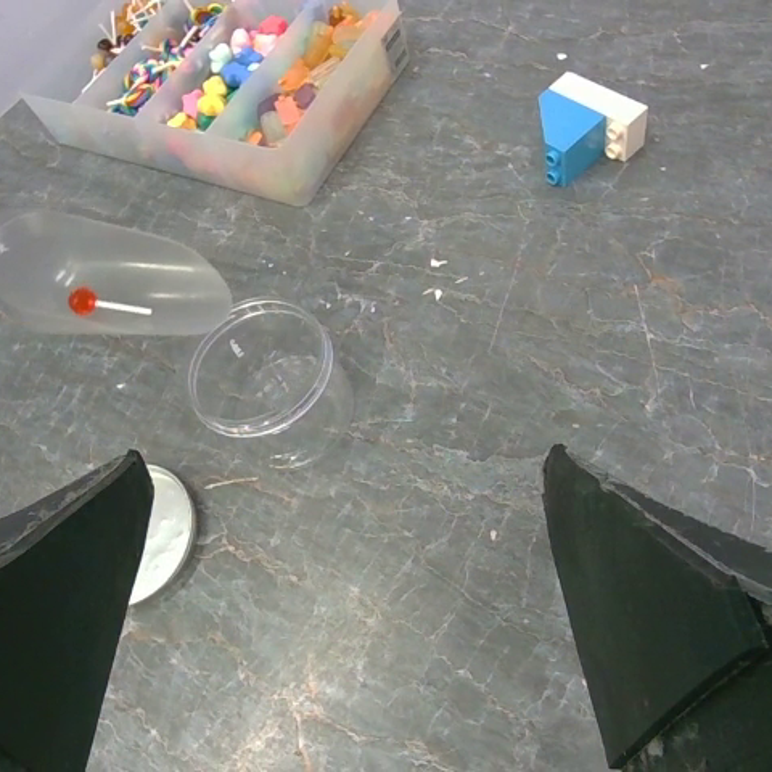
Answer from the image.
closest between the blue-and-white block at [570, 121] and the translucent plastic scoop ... the translucent plastic scoop
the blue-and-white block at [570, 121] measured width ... 3.9 centimeters
